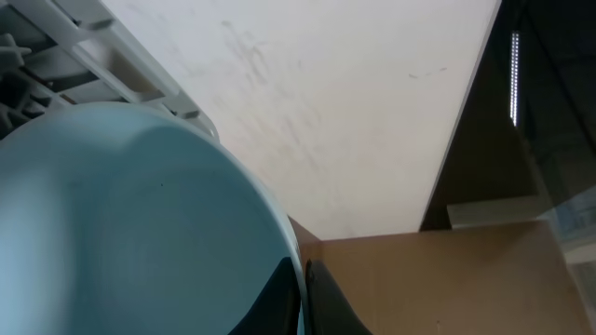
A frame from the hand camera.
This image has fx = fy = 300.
* **the spot at (388, 34) vs the spot at (313, 131) nearer camera:** the spot at (388, 34)
* **camera-nearest of the spot at (61, 138) and the spot at (507, 256):** the spot at (61, 138)
* **depth to the spot at (376, 311):** 102.9 centimetres
* **distance between the spot at (236, 278) and the spot at (461, 315):** 107.8 centimetres
* **camera proximity the spot at (236, 278) vs the spot at (461, 315):** the spot at (236, 278)
* **the spot at (376, 311)–the spot at (507, 256) distance:** 46.9 centimetres
